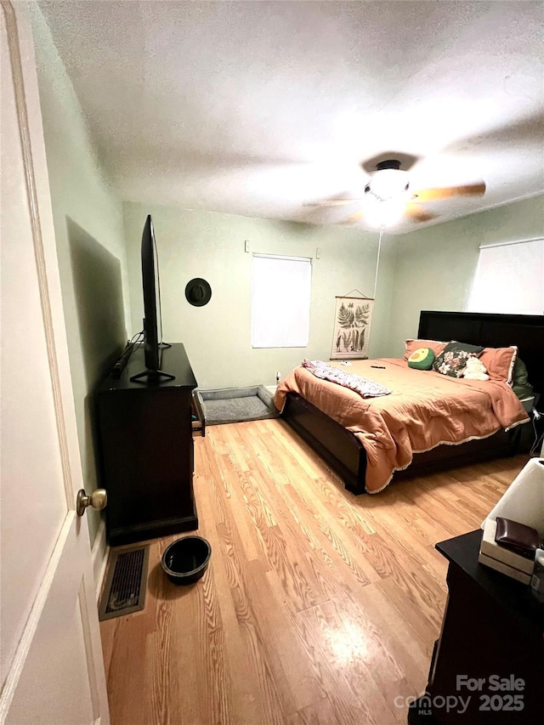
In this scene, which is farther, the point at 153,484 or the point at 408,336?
the point at 408,336

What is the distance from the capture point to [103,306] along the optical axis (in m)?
2.00

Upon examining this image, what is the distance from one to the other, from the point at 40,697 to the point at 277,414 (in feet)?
10.3

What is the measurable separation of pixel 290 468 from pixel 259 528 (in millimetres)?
716

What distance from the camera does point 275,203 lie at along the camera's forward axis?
125 inches

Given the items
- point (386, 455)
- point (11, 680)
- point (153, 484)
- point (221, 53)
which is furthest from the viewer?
point (386, 455)

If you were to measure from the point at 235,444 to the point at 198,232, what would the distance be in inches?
103

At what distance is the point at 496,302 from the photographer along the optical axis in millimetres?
3215

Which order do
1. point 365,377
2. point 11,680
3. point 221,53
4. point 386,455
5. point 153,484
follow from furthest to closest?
point 365,377 → point 386,455 → point 153,484 → point 221,53 → point 11,680

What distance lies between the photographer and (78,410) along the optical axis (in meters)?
1.35

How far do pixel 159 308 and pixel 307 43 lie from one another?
2.28 metres

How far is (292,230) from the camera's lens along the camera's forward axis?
3977 mm

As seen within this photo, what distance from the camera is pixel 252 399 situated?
402 cm

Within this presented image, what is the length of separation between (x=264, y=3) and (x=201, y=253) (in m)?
2.75

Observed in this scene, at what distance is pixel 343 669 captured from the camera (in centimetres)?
116

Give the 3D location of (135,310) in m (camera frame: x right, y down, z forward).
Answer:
(-1.70, -0.65, 3.56)

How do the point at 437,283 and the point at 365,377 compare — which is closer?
the point at 365,377

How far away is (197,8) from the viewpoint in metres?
1.06

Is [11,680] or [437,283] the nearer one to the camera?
[11,680]

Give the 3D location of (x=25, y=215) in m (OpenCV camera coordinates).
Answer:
(-0.46, -0.27, 0.53)

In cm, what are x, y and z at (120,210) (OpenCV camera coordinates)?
(-163, -163, 306)

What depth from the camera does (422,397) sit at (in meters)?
2.36

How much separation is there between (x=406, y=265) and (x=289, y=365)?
238 centimetres
